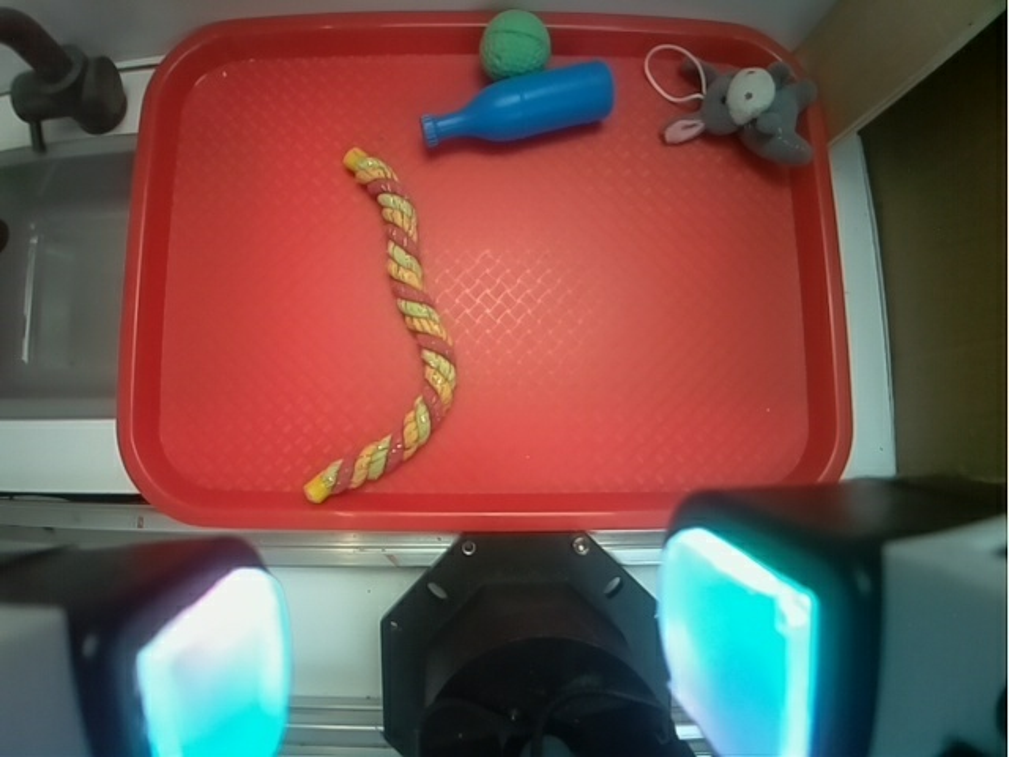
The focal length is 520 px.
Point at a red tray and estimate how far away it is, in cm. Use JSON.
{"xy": [156, 237], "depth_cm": 29.0}
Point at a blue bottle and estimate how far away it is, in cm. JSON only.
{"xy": [528, 101], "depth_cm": 28.2}
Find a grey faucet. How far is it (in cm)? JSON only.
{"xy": [55, 79], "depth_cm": 26.7}
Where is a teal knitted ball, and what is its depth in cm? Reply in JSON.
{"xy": [516, 40], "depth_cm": 27.9}
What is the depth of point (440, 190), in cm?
30.3
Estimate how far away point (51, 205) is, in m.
0.30
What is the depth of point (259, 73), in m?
0.31
